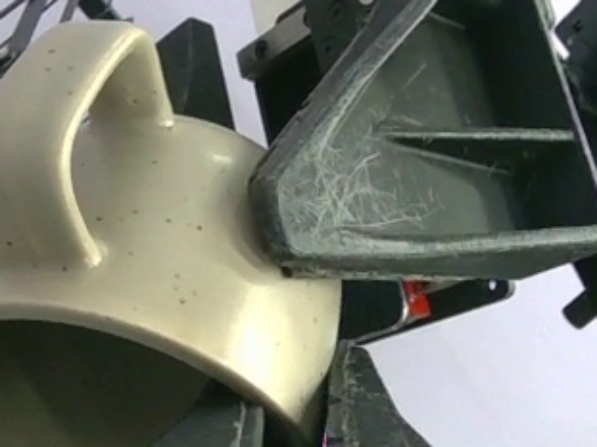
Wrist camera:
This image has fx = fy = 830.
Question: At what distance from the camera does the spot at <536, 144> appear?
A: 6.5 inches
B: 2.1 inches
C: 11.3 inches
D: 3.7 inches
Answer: A

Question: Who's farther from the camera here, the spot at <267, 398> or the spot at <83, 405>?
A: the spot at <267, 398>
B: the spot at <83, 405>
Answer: B

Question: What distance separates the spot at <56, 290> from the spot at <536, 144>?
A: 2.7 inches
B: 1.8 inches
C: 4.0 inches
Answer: C

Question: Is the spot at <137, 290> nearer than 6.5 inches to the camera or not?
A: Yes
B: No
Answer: A

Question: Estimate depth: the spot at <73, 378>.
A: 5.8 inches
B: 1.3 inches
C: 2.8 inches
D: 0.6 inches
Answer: A

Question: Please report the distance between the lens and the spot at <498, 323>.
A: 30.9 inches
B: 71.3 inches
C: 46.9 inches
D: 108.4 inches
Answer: A

